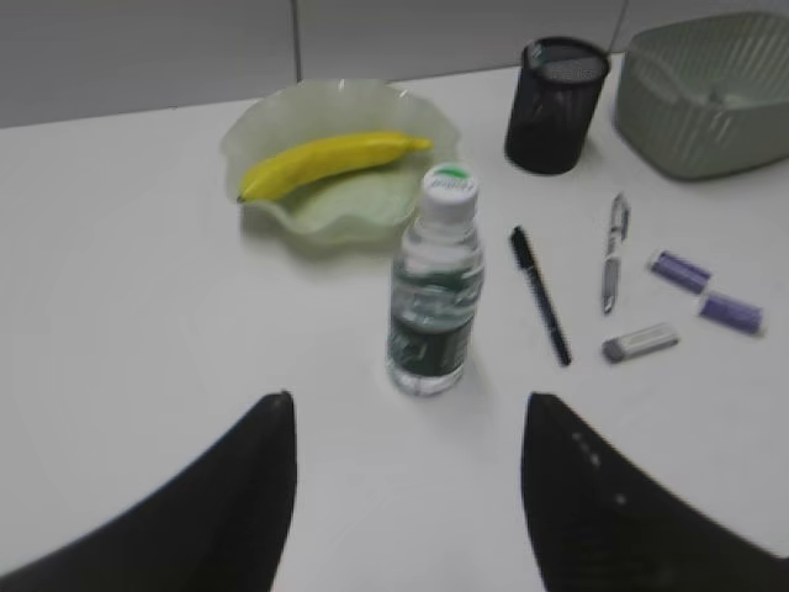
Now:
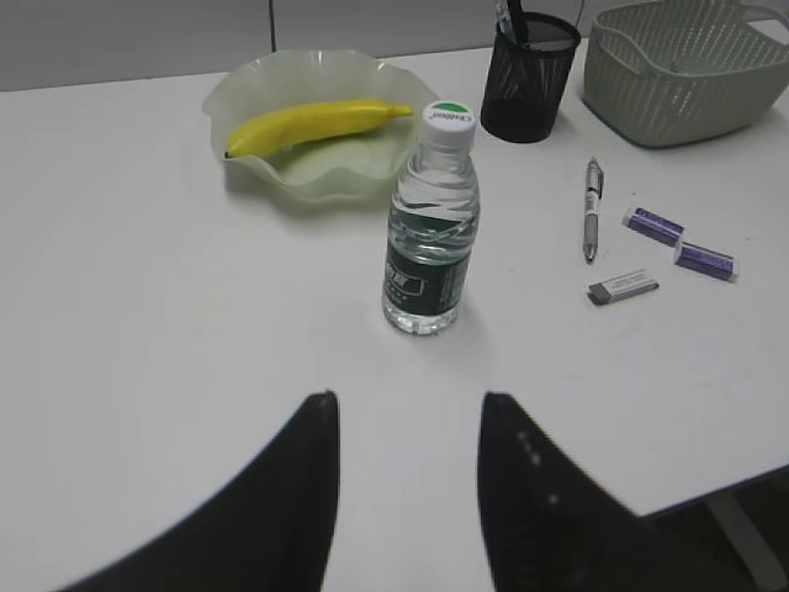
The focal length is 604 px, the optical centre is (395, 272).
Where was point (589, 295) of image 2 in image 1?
[604, 352]
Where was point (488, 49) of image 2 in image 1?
[516, 72]
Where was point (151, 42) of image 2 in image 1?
[174, 73]
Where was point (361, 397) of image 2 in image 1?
[361, 459]
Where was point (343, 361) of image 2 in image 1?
[345, 419]
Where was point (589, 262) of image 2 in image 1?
[607, 313]
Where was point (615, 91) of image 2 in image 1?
[646, 122]
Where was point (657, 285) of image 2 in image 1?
[677, 341]
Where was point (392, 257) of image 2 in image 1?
[394, 318]
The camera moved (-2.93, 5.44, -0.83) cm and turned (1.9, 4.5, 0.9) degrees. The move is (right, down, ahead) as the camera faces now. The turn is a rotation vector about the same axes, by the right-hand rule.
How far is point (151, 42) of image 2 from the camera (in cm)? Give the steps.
Same point in image 1: (174, 73)
Lens distortion: small
Corrected for the turn = (174, 73) rotated by (-1.9, -4.5, -0.9) degrees = (118, 93)
Shift in y = 93 - 42 = 51 px
Pixels from centre = 93 - 272 = -179 px
Depth = (focal length * move down - pixels from centre * move ahead) / shift = (604 * 5.44 - (-179) * (-0.83)) / 51 = (3285.76 - 148.57) / 51 = 3137.19 / 51 = 61.5 cm
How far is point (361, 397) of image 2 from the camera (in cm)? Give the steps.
Same point in image 1: (361, 459)
Lens distortion: small
Corrected for the turn = (361, 459) rotated by (-1.9, -4.5, -0.9) degrees = (316, 484)
Shift in y = 484 - 397 = 87 px
Pixels from centre = 484 - 272 = 212 px
Depth = (focal length * move down - pixels from centre * move ahead) / shift = (604 * 5.44 - 212 * (-0.83)) / 87 = (3285.76 - (-175.96)) / 87 = 3461.72 / 87 = 39.8 cm
